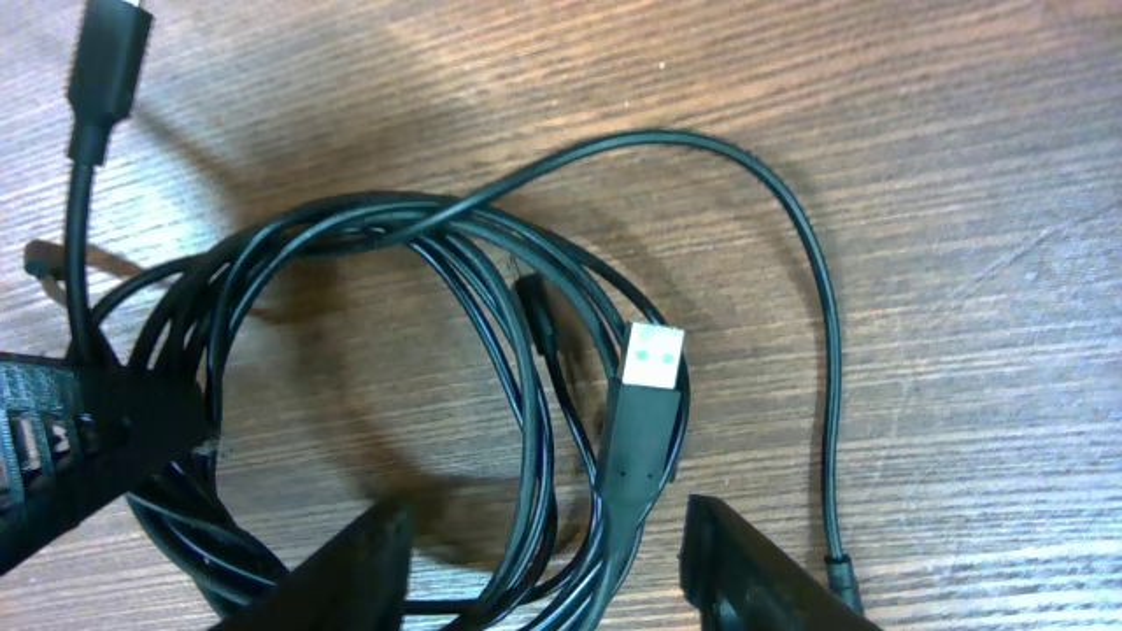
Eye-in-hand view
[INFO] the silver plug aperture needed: 1.1cm
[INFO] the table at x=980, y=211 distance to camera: 13.7cm
